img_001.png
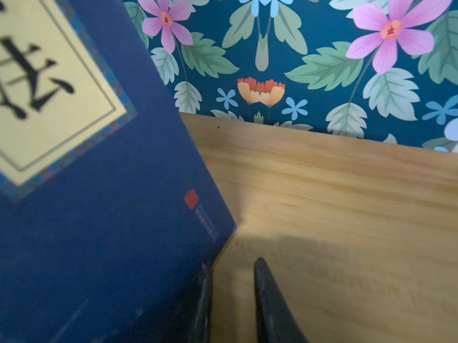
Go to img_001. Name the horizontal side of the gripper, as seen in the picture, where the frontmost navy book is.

Left.

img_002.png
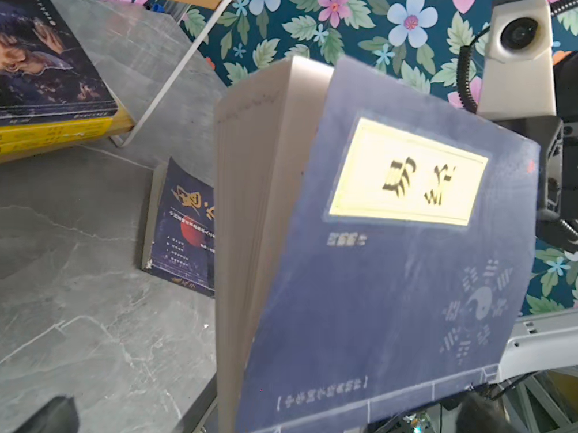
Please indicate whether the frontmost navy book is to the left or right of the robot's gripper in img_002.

Right.

